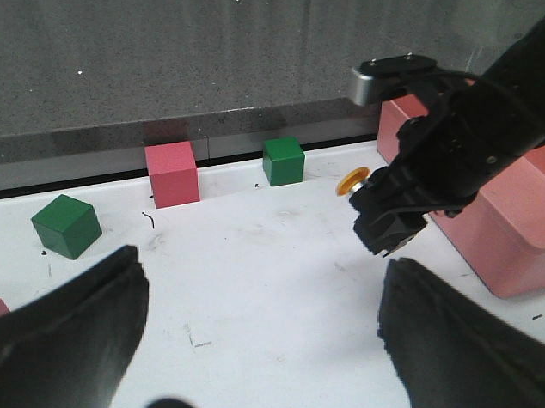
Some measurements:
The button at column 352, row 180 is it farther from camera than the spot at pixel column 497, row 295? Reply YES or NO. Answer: NO
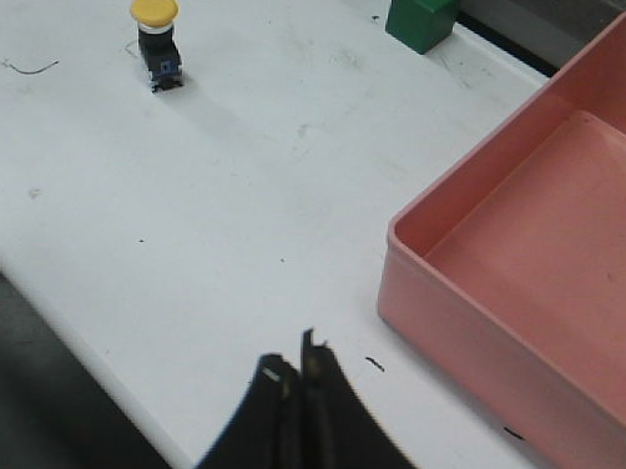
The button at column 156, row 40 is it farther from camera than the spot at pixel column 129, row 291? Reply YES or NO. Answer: YES
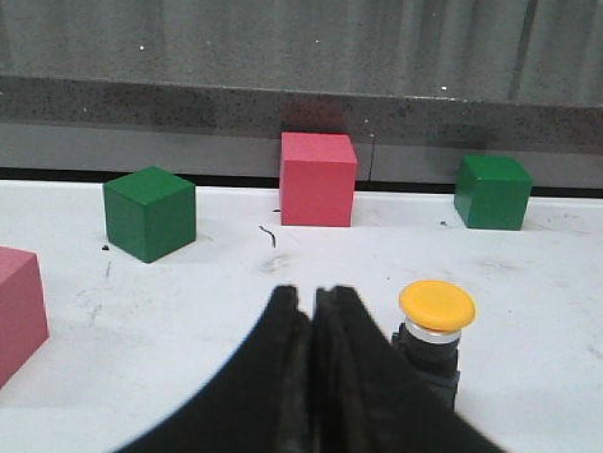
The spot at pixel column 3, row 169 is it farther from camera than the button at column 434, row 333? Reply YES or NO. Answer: YES
